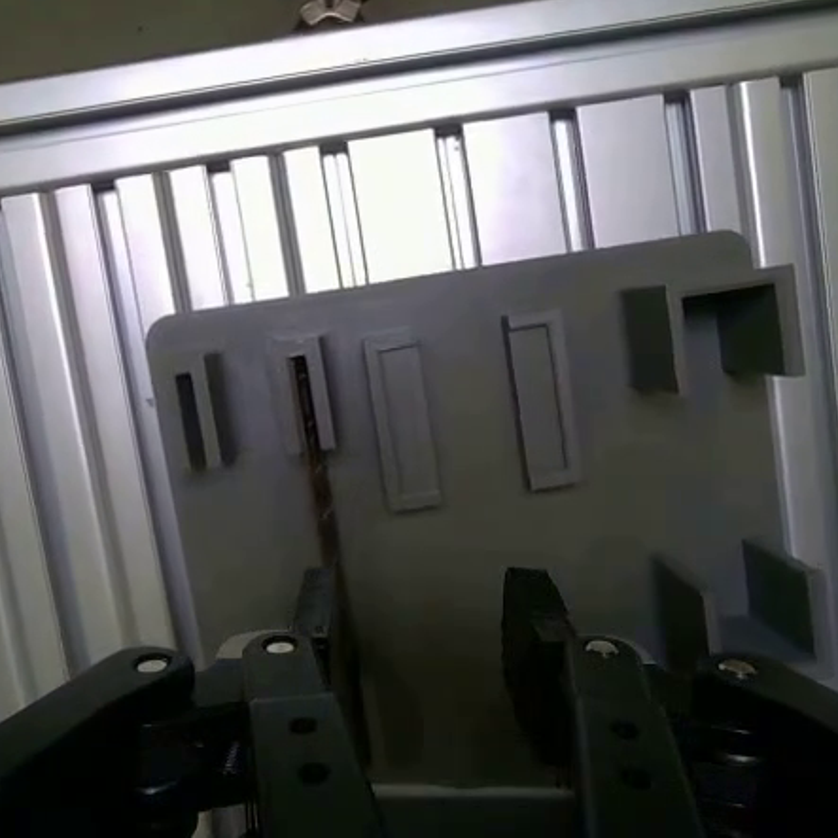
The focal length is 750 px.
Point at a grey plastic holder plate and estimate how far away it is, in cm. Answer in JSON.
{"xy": [558, 413], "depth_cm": 24.5}
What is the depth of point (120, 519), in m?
0.26
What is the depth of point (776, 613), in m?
0.24
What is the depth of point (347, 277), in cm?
25.7
